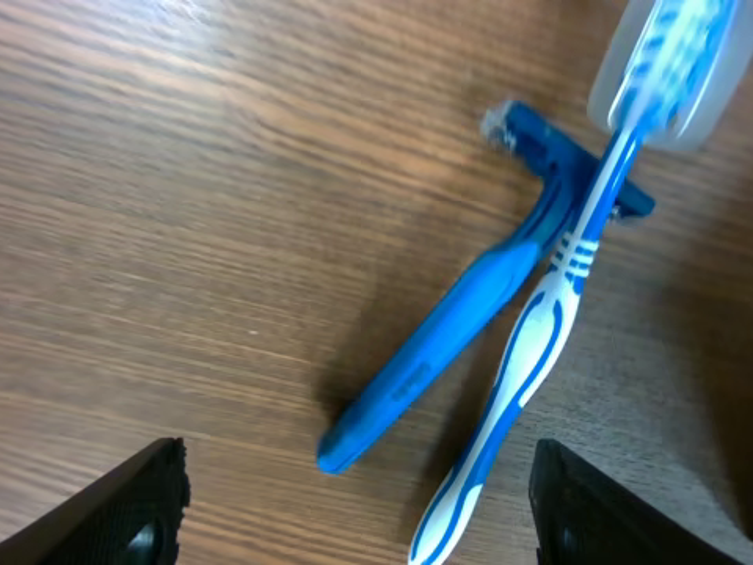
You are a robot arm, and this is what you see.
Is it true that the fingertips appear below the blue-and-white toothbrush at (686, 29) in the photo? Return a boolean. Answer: true
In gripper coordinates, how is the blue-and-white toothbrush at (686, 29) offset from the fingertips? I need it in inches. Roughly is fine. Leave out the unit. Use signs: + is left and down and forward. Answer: (-2, -3, 1)
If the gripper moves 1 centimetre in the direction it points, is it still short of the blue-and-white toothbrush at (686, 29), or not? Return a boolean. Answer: true
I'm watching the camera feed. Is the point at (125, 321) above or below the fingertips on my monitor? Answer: above
